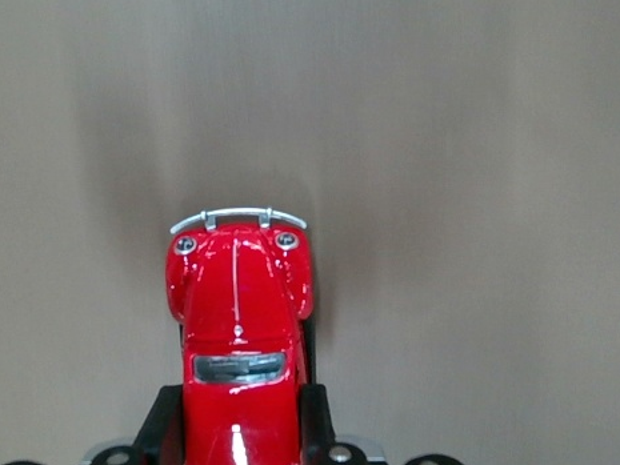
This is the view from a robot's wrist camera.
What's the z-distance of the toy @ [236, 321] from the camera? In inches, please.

5.7 inches

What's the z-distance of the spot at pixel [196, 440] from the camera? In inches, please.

5.6 inches

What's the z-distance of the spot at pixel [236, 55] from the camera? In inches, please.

6.1 inches

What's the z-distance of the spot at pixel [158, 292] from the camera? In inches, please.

6.6 inches

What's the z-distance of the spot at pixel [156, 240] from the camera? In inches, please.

6.5 inches

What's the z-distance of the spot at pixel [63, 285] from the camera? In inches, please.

6.6 inches

